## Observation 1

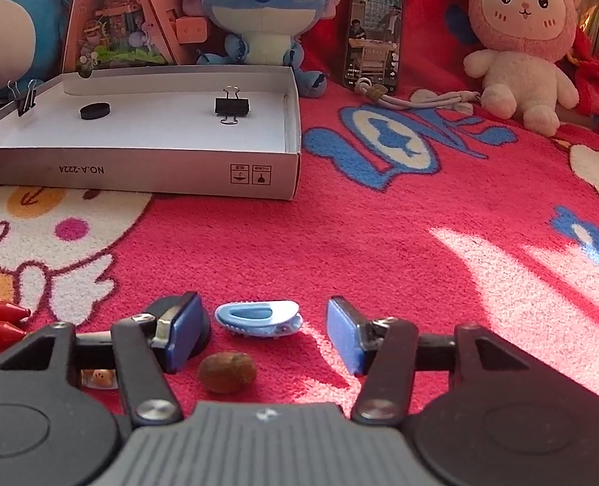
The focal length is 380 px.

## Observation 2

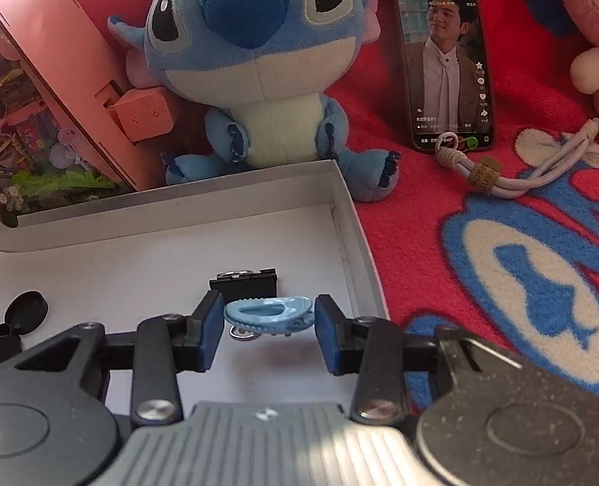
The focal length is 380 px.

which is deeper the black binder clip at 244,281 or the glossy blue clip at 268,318 black binder clip
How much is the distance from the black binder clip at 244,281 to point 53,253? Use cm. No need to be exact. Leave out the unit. 17
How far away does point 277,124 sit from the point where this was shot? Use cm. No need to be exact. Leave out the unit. 23
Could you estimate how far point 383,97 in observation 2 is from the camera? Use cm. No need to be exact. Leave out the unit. 30
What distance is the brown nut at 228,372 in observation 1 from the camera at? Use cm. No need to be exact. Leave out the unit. 15
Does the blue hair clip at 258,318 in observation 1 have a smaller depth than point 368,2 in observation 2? yes
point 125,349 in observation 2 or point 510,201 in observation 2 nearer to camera point 125,349 in observation 2
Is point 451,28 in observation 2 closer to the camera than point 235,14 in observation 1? yes
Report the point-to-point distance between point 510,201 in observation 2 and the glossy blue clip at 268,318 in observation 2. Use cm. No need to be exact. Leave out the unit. 19
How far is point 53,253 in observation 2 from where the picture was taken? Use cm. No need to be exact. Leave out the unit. 25
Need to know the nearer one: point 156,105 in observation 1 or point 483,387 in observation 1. point 483,387 in observation 1
